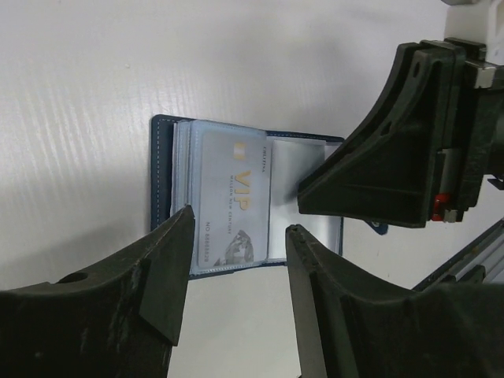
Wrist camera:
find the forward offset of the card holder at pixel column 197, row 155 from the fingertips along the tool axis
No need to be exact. Approx. 6 cm
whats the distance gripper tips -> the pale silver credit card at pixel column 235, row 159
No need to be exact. Approx. 7 cm
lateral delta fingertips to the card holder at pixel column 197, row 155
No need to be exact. Left 3 cm
